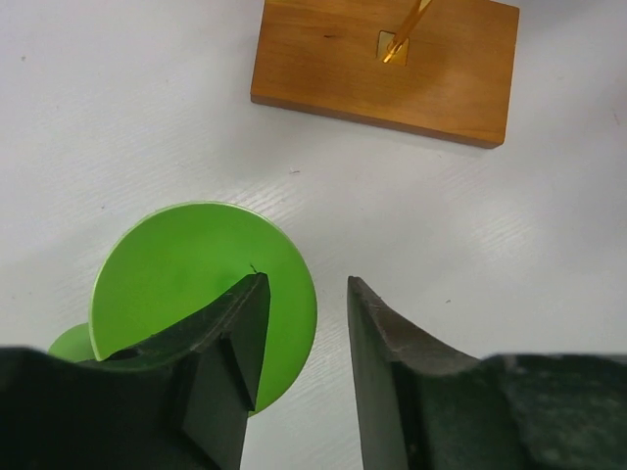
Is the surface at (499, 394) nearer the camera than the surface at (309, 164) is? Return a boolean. True
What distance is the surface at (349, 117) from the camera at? 314 millimeters
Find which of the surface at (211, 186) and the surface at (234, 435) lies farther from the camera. The surface at (211, 186)
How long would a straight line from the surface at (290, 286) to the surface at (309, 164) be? 181 millimeters
